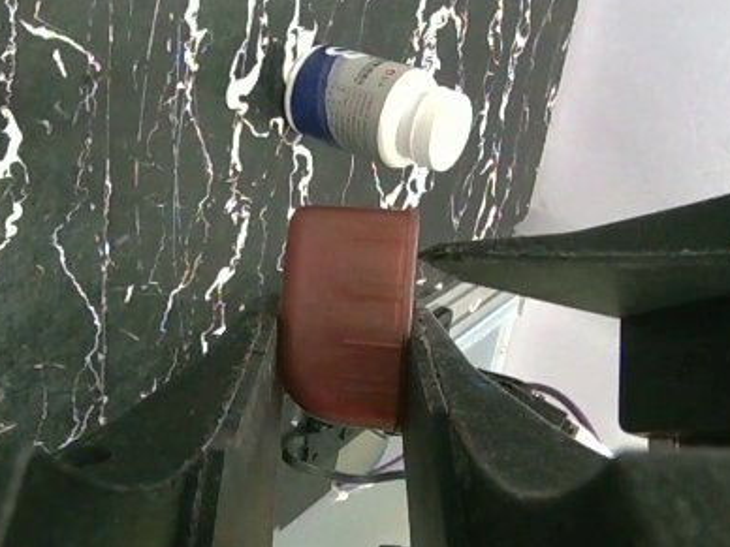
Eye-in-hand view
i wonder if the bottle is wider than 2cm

yep

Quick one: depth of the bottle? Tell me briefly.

34.8cm or so.

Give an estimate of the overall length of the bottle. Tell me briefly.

Around 9.7cm, longest side.

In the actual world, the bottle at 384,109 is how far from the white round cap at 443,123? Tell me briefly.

approx 2.9cm

